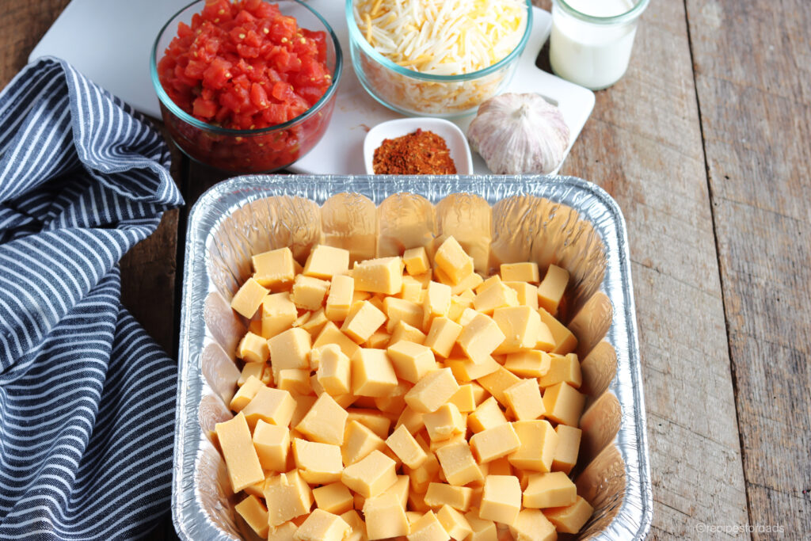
Prompt: camera to the garlic bulb longer than camera to the orange cheese cube at pixel 238,452? (yes/no)
Response: yes

Prompt: Quick check: how far is the small white dish at pixel 426,126 from the garlic bulb at pixel 519,134?
Response: 6.4 centimetres

Prompt: Determine whether the small white dish is positioned at a distance of less than 180 centimetres from the camera. (yes/no)
Response: yes

Prompt: How far away does the spot at pixel 84,426 sit from the point where this was shot?
Response: 63.2 centimetres

Prompt: The spot at pixel 81,398: more than 48 centimetres from the lens or not? (yes/no)
Response: yes

Prompt: Tell me the distance from the viewpoint to the spot at pixel 81,417.
Response: 63.4 centimetres

Prompt: Estimate how far from the lens the spot at pixel 251,239 is.
Response: 67.2 centimetres

